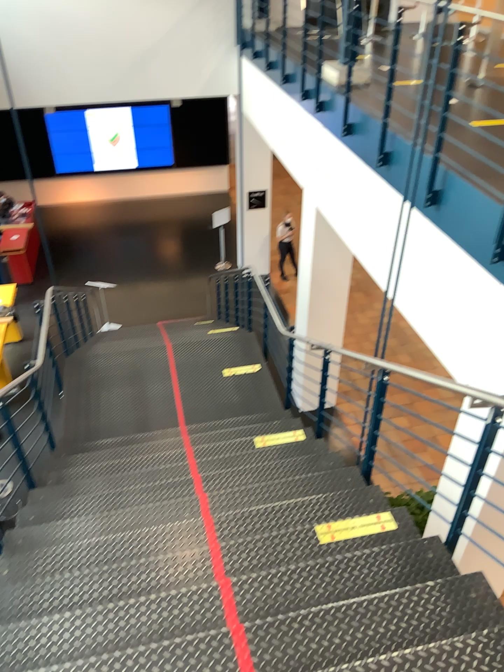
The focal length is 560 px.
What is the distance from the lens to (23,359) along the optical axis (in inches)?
151

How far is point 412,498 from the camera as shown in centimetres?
287

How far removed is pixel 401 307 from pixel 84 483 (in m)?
2.92

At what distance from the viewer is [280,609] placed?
2.19 m

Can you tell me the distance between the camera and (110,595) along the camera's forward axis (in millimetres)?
2447

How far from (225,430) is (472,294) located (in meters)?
2.33

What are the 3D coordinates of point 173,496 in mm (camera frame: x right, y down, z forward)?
(-489, 1054, 3500)

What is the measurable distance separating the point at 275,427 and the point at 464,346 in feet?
5.60

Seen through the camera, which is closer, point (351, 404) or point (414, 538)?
point (414, 538)

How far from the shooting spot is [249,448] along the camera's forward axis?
4238 mm

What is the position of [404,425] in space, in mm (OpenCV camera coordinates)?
(822, 518, 2982)

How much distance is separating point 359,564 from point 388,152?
11.2 ft

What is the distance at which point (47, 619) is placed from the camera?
233cm

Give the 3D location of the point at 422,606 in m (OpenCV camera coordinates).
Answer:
(0.66, 1.06, 2.13)

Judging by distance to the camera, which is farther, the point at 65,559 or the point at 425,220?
the point at 425,220

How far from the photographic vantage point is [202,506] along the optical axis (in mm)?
2492

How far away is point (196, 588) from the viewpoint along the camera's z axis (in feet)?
7.95

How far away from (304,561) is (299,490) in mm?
847

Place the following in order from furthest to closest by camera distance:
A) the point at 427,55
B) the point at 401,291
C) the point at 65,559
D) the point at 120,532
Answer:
the point at 401,291
the point at 120,532
the point at 65,559
the point at 427,55

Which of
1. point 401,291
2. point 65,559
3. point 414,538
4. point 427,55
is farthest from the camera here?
point 401,291

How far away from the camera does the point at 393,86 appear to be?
4402mm

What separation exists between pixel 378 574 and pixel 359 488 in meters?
0.94

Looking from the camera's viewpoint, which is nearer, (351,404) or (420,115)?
(420,115)
